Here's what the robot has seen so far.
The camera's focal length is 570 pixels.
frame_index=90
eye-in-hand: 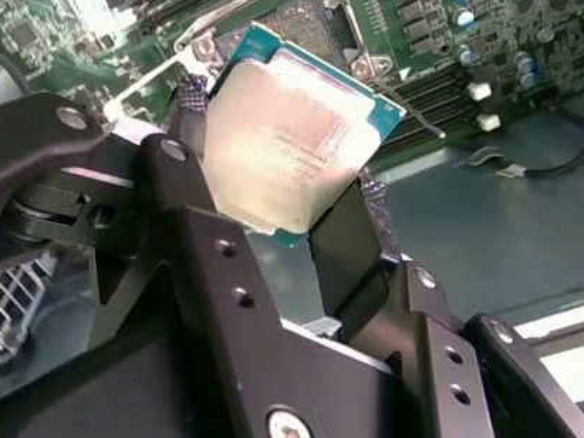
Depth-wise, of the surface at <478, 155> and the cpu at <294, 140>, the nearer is the cpu at <294, 140>.
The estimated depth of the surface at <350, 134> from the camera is 14.3 cm.
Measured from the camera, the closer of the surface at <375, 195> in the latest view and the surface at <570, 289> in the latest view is the surface at <375, 195> in the latest view.
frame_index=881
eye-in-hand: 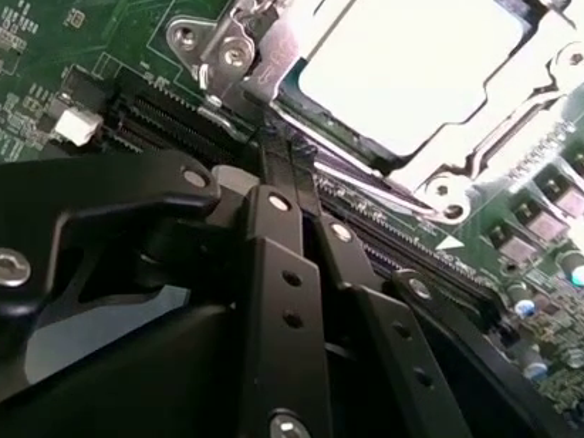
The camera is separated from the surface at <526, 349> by 21.2 cm.
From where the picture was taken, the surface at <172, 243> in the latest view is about 10.5 cm away.
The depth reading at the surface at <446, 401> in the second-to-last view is 8.5 cm.
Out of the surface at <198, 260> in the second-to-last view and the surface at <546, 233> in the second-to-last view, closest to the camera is the surface at <198, 260> in the second-to-last view.
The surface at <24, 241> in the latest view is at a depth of 7.3 cm.
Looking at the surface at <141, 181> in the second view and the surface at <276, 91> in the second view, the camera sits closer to the surface at <141, 181> in the second view.
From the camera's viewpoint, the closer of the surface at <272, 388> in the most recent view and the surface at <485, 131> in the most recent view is the surface at <272, 388> in the most recent view.
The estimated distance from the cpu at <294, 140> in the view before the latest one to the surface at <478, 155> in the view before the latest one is 20.8 cm.
